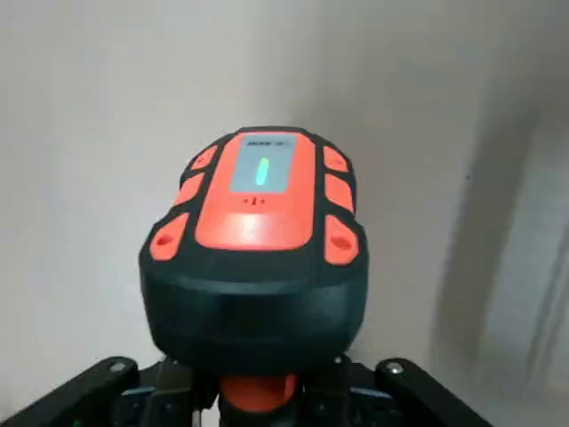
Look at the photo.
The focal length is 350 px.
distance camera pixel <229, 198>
Roughly 0.090 m from the viewpoint.
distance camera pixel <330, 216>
Roughly 0.088 m from the viewpoint.
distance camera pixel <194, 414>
Roughly 0.091 m from the viewpoint.
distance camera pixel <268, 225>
Roughly 0.082 m from the viewpoint.
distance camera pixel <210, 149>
Roughly 0.115 m from the viewpoint.
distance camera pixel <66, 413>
Roughly 0.082 m from the viewpoint.
